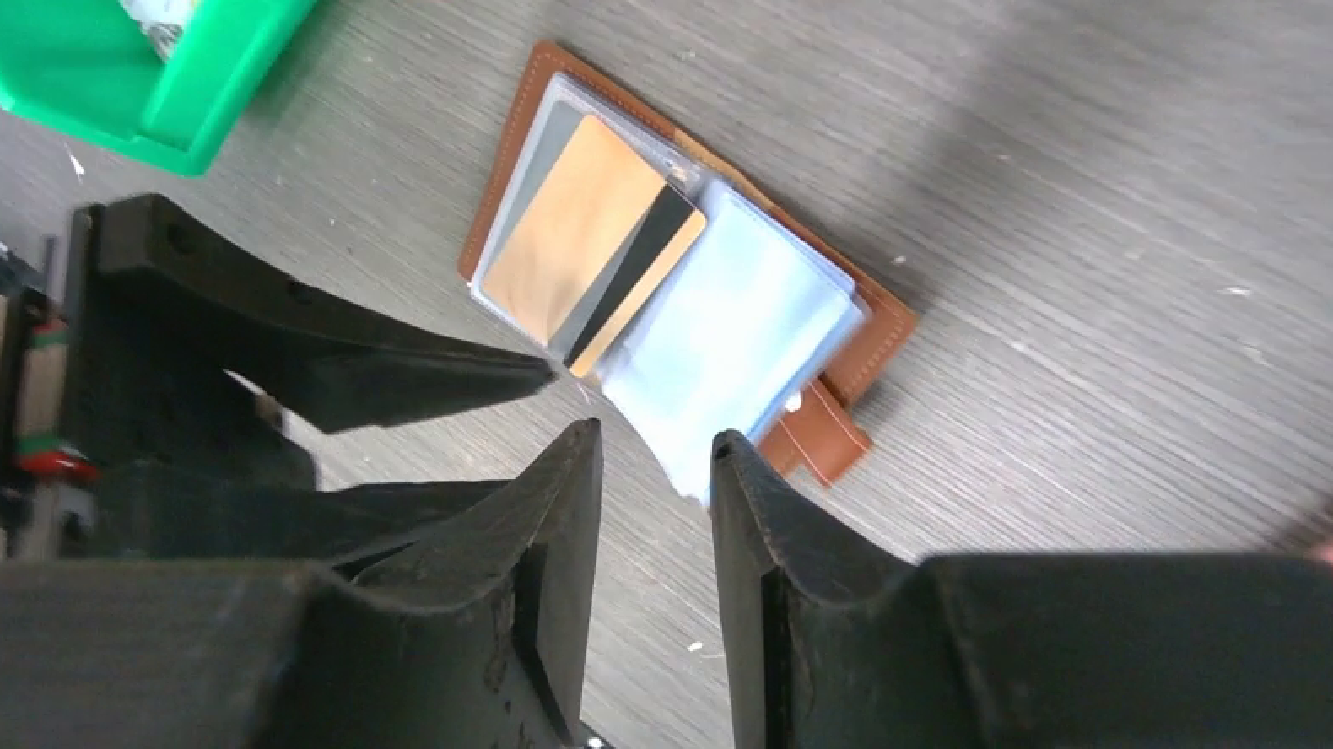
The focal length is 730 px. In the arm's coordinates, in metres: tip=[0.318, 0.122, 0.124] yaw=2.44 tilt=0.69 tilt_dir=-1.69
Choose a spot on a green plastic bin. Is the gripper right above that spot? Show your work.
Green plastic bin: pixel (68, 64)
Spot straight below the gripper: (778, 327)
Offset right in the picture ~ -0.293 m
Offset up in the picture ~ 0.085 m
Picture right, in the arm's axes = (cos(yaw), sin(yaw)) = (cos(2.44), sin(2.44)) = (-0.764, 0.645)
Picture up, in the arm's axes = (-sin(yaw), cos(yaw)) = (-0.645, -0.764)
Move = offset right * picture right + offset up * picture up = -0.293 * (-0.764, 0.645) + 0.085 * (-0.645, -0.764) = (0.169, -0.254) m
Goal = tip + move = (0.318, 0.122) + (0.169, -0.254) = (0.487, -0.132) m
Distance to move = sqrt(0.169**2 + (-0.254)**2) = 0.305 m
Lined up (within 0.02 m)? 0.305 >= 0.02, so no
